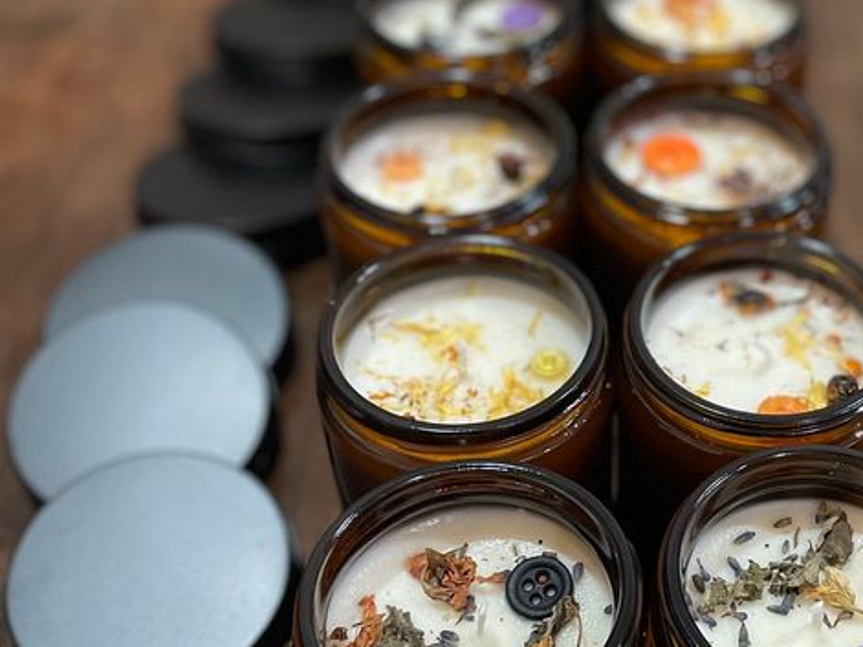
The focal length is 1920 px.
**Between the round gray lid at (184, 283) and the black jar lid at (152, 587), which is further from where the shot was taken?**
the round gray lid

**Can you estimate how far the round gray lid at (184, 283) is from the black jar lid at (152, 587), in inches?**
~5 inches

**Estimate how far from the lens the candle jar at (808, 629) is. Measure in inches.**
~16 inches

